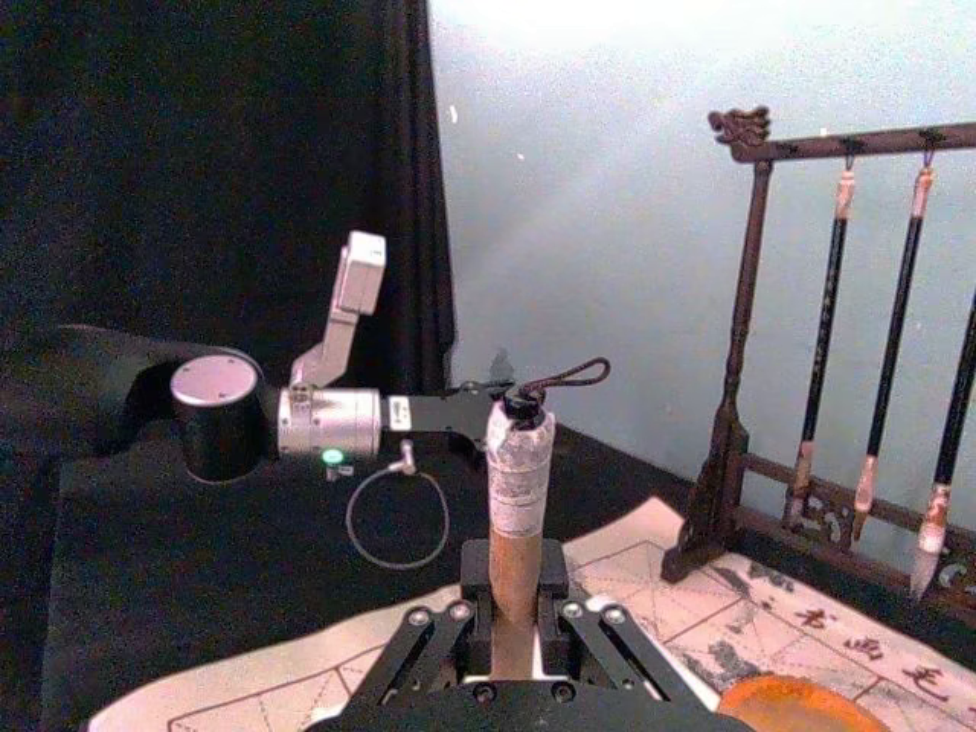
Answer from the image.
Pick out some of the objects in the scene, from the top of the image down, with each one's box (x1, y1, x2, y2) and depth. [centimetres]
- black curtain: [0, 0, 454, 729]; 89.7 cm
- black calligraphy brush: [910, 293, 976, 599]; 36.5 cm

